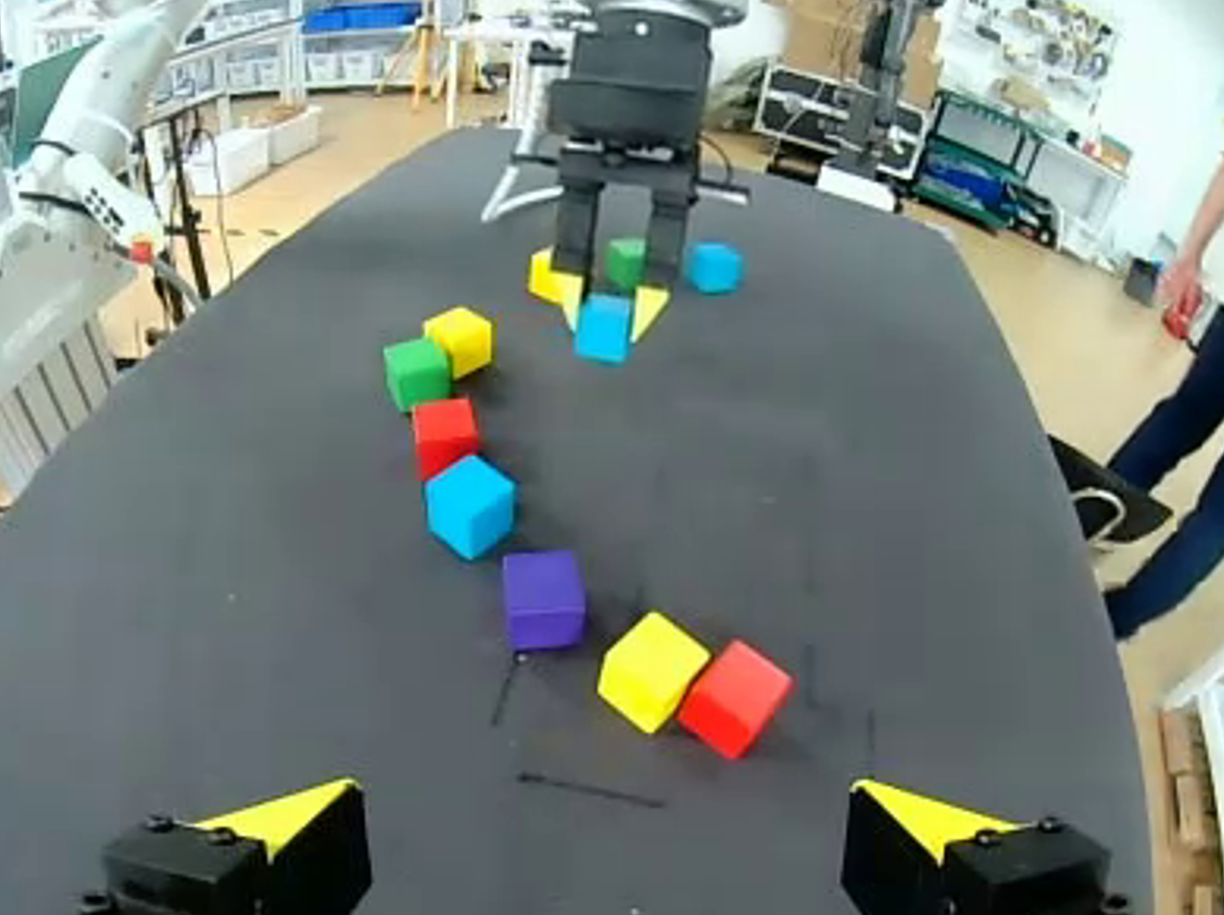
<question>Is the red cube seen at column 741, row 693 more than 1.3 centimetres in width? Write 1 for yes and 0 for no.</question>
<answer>1</answer>
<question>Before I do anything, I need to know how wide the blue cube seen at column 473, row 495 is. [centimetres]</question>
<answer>It measures about 4.1 centimetres.</answer>
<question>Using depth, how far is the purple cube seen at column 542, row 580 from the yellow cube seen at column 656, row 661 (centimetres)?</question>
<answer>Just about 5.7 centimetres.</answer>
